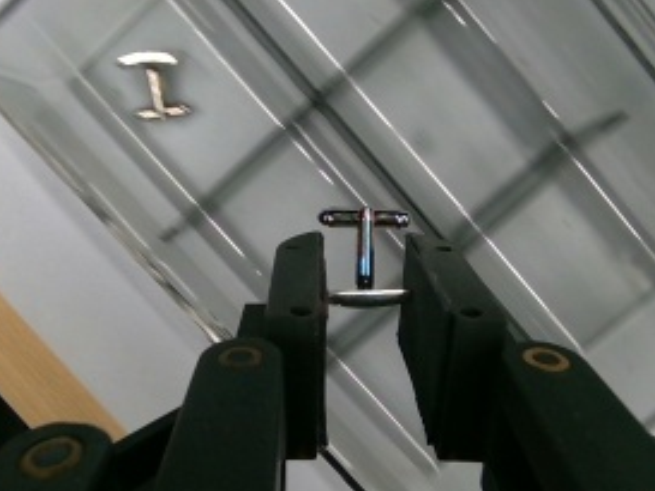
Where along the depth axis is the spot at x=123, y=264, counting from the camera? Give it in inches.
About 6.7 in from the camera.

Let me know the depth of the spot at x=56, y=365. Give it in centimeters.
Somewhere near 19.4 cm.

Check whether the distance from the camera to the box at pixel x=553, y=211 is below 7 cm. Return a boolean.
False

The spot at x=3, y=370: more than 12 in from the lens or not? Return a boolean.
False

